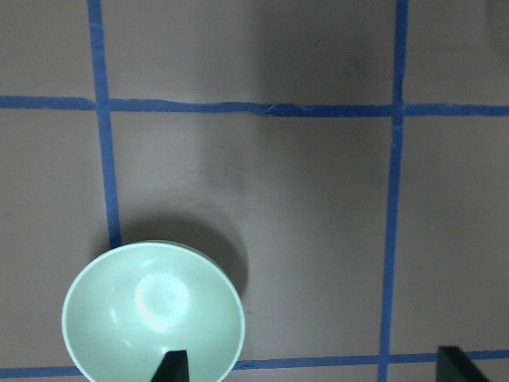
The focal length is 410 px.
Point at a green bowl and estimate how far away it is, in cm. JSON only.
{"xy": [146, 300], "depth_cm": 35.4}
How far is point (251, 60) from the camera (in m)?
0.325
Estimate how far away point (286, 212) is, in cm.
35.5
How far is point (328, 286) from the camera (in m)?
0.375
